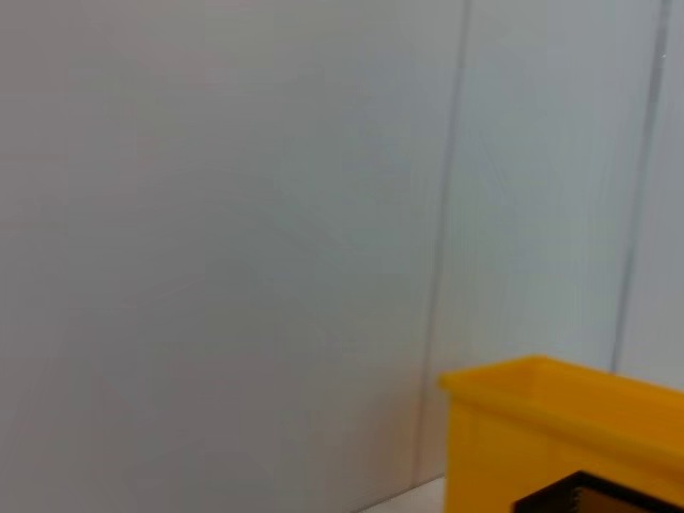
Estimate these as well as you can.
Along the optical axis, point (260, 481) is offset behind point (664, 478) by 6.0 centimeters.
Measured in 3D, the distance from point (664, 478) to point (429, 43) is 33.7 centimeters.
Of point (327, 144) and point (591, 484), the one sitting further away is point (327, 144).
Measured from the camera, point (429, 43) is 50.0 centimeters away.
